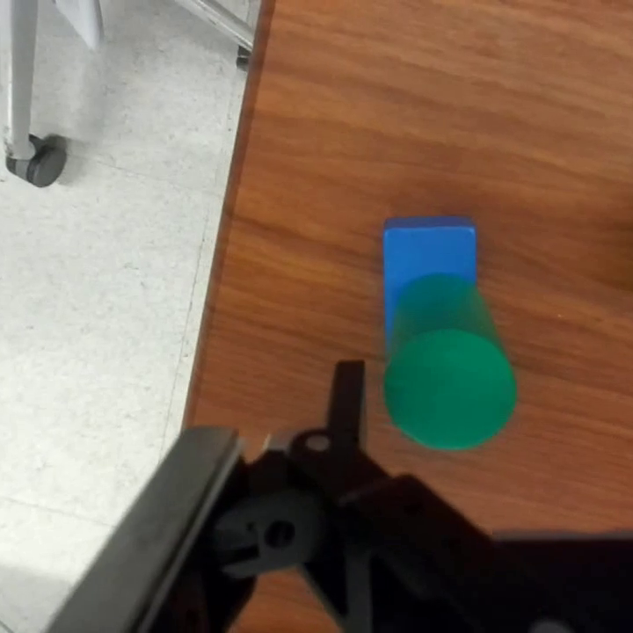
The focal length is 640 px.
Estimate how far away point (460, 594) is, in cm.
7.4
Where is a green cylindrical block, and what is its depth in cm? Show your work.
Location: (448, 374)
Endpoints: (389, 362), (508, 362)
Span in pixels = 508 - 389 = 119 px
True span ≈ 2.5 cm
Depth = focal length × true span / span in pixels = 640 × 2.5 / 119 = 13.4 cm
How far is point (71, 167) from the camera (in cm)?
98.2
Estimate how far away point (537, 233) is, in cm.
22.1
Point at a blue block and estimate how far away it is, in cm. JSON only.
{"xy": [429, 243], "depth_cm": 19.2}
